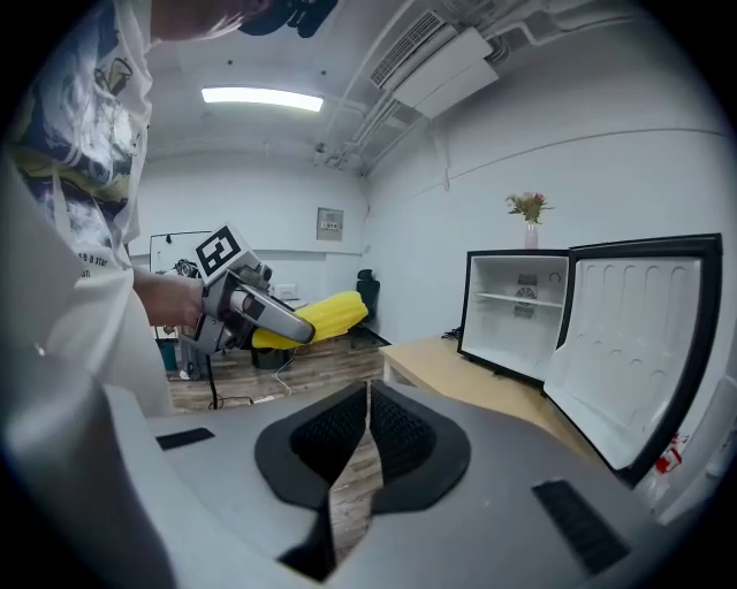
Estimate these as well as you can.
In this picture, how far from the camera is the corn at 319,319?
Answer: Estimated at 196 mm.
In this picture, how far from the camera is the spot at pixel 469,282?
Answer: Estimated at 669 mm.
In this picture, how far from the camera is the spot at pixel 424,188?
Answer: Estimated at 1720 mm.
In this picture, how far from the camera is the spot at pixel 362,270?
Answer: Estimated at 2899 mm.
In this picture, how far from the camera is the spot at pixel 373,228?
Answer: Estimated at 2735 mm.
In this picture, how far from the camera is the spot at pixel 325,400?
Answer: Estimated at 81 mm.
